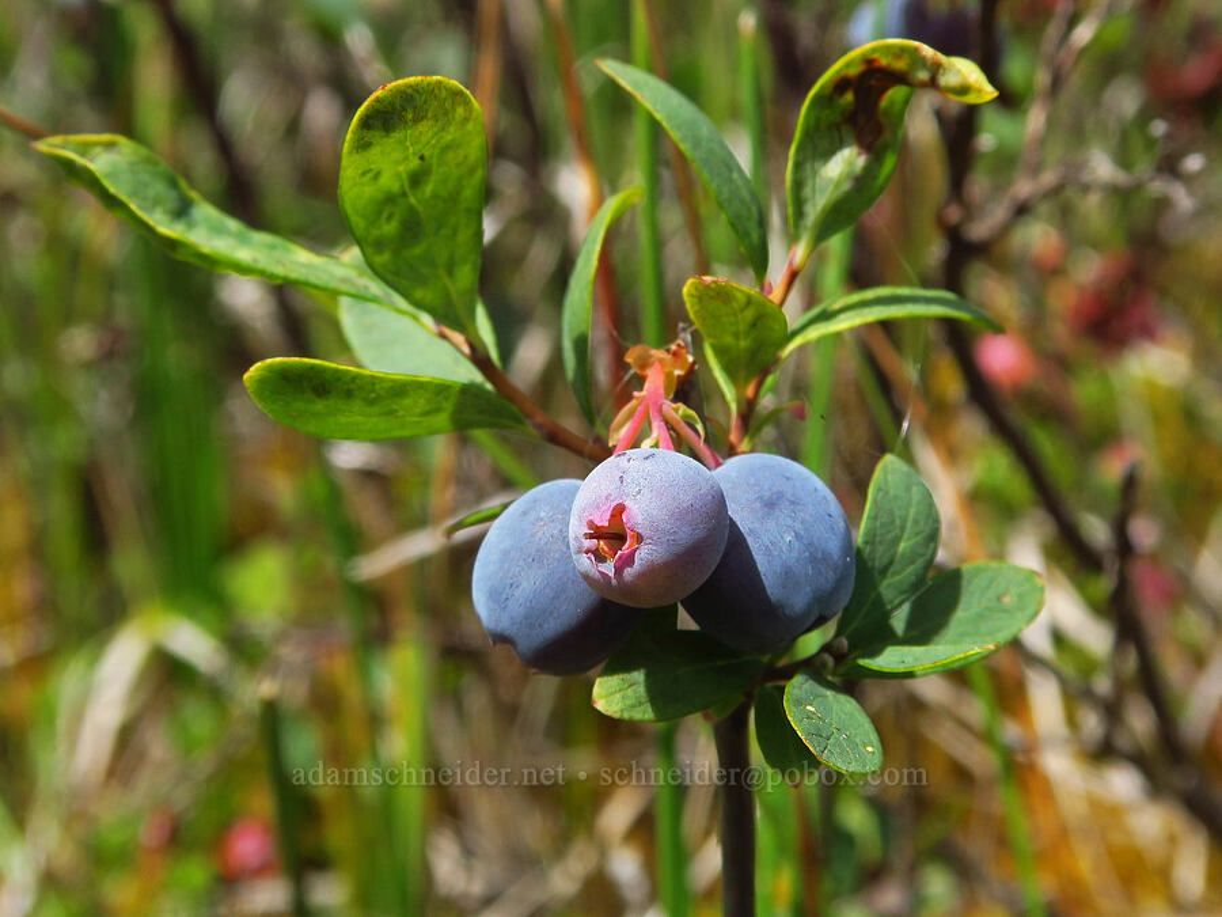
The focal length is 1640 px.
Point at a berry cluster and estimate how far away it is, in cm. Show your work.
Position in the image: (663, 557)
Endpoints: (473, 579), (850, 535)
Size in the image = √((850 − 473)² + (579 − 535)²) = 380 px
Physical size ≈ 1.7 cm
Distance = focal length × physical size / size in the image = 1640 × 1.7 / 380 = 7.3 cm
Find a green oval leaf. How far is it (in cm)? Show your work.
Position in the image: (197, 219)
Endpoints: (40, 140), (390, 300)
Size in the image = √((390 − 40)² + (300 − 140)²) = 385 px
Physical size ≈ 1.9 cm
Distance = focal length × physical size / size in the image = 1640 × 1.9 / 385 = 8.1 cm
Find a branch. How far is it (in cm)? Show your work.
Position in the image: (526, 401)
Endpoints: (436, 326), (600, 461)
Size in the image = √((600 − 436)² + (461 − 326)²) = 212 px
Physical size ≈ 1.1 cm
Distance = focal length × physical size / size in the image = 1640 × 1.1 / 212 = 8.5 cm
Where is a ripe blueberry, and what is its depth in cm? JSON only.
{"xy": [775, 556], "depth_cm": 7.4}
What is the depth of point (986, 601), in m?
0.081
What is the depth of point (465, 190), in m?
0.077
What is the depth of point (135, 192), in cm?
8.1
